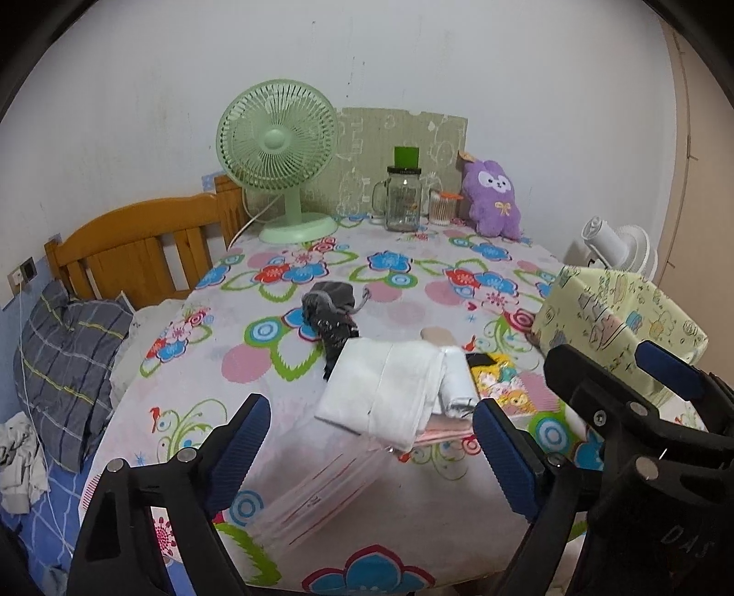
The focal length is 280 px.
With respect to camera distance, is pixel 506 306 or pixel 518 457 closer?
pixel 518 457

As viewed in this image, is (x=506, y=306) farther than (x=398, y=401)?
Yes

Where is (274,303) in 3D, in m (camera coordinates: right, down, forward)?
(-0.126, -0.022, 0.355)

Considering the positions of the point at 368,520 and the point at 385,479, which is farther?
the point at 385,479

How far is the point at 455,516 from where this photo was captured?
5.91 inches

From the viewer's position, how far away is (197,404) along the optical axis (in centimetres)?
22.0

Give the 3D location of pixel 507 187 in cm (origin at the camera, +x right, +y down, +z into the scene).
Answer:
(33.1, -32.2, 57.0)

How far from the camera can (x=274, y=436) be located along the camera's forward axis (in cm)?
20.3

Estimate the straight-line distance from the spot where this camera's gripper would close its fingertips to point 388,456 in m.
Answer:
0.088

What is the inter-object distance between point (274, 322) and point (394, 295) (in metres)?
0.159

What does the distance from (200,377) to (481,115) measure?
798 millimetres

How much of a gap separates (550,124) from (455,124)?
1.028 feet

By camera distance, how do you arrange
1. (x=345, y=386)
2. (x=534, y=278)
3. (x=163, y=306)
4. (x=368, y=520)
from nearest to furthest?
(x=368, y=520) < (x=345, y=386) < (x=534, y=278) < (x=163, y=306)

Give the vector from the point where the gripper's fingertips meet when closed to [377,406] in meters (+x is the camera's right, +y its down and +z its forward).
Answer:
(0.005, 0.022, 0.052)

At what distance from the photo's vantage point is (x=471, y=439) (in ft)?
0.661

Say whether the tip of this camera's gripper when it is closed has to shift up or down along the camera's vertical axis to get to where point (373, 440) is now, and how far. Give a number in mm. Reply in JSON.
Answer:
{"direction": "down", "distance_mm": 49}

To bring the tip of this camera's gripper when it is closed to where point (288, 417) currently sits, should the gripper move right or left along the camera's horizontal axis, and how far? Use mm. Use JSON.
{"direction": "left", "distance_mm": 68}

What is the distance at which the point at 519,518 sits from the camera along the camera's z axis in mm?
141

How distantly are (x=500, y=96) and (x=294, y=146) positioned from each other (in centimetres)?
56.4

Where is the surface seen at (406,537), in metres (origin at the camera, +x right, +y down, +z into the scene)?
(0.023, 0.138, 0.141)

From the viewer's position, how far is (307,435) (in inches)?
8.07

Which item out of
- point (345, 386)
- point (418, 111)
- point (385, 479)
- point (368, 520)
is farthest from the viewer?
point (418, 111)

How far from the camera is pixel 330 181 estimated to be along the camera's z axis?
634mm

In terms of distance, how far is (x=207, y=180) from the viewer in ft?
1.887

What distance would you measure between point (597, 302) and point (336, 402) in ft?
0.775

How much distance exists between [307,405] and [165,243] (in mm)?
746

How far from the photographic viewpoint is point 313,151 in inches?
16.11
